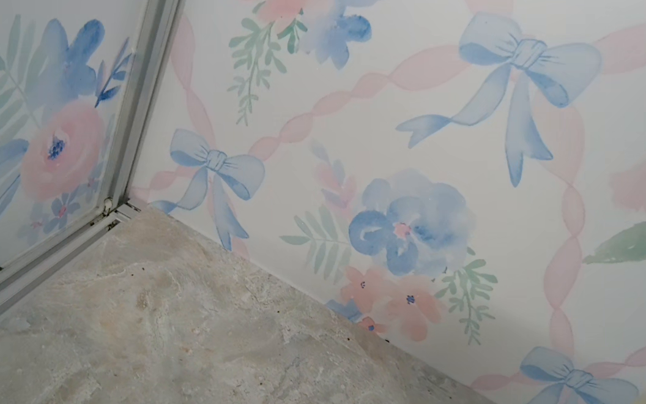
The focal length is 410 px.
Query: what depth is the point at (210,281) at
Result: 502 millimeters
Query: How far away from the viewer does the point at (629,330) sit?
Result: 604 millimeters
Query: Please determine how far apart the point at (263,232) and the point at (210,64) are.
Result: 233 millimeters
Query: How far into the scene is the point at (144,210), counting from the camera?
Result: 547 millimeters
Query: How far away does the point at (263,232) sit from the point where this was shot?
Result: 600 millimeters
